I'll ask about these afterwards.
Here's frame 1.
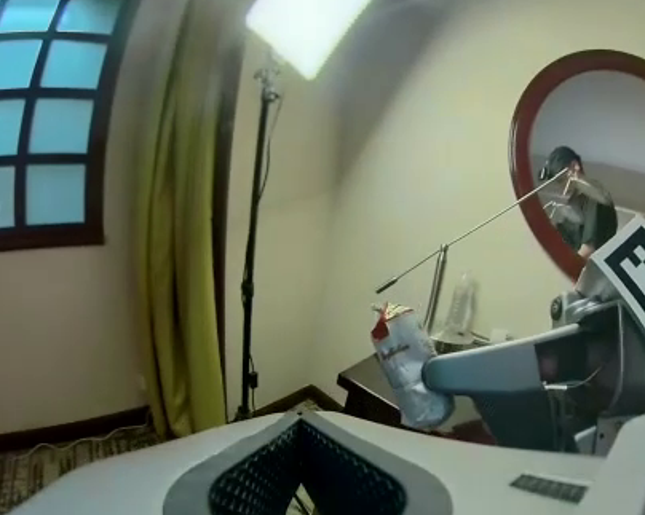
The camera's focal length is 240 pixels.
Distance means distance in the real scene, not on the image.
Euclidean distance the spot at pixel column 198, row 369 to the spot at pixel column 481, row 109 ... 1.408 m
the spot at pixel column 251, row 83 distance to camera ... 0.809 m
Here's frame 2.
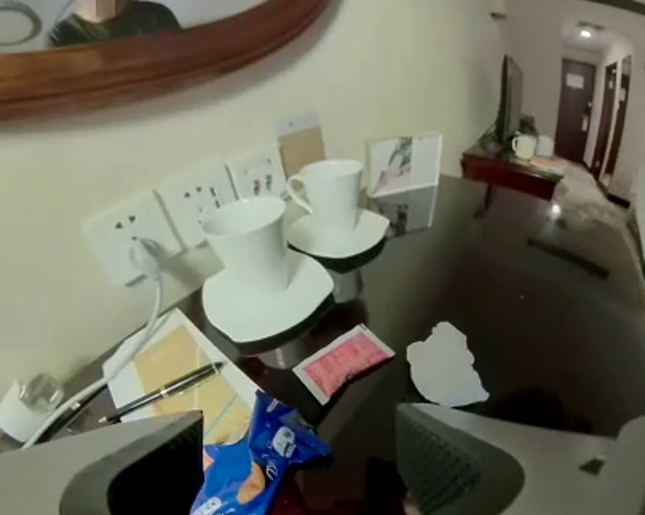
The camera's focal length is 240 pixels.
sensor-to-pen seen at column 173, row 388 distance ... 0.171 m
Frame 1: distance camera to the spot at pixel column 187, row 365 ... 0.781 m
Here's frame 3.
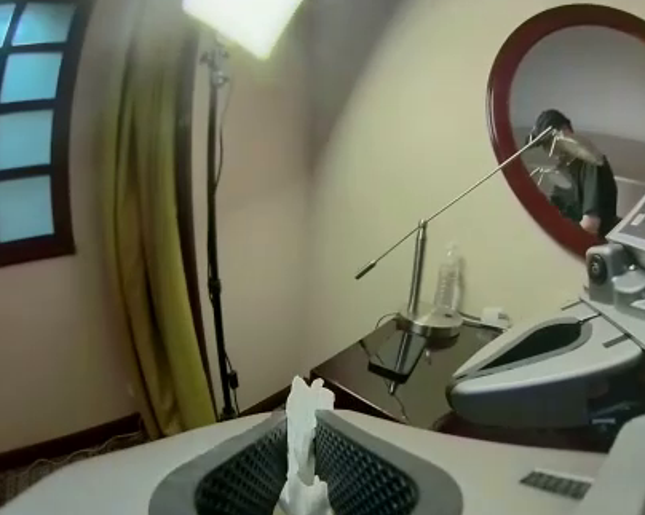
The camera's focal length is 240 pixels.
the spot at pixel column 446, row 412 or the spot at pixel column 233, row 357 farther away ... the spot at pixel column 233, row 357
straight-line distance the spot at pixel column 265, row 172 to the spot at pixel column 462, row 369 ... 1.003 m
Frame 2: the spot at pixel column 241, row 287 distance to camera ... 0.236 m
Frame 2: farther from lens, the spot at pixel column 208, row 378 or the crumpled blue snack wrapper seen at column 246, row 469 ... the spot at pixel column 208, row 378
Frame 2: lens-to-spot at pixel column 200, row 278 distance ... 0.307 m
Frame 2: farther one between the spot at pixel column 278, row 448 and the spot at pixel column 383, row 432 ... the spot at pixel column 383, row 432
